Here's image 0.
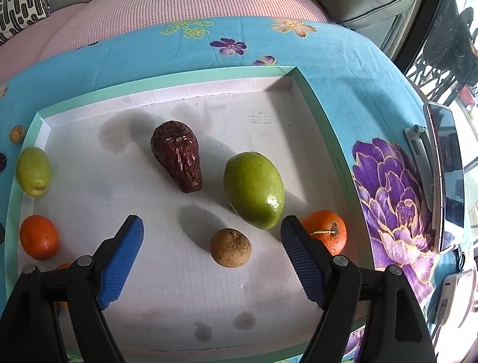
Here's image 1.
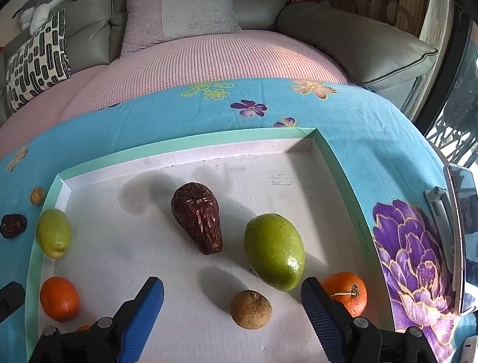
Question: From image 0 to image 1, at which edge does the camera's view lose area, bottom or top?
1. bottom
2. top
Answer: 1.

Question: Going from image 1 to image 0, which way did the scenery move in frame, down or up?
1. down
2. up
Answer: 2.

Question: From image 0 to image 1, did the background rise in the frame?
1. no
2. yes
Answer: 1.

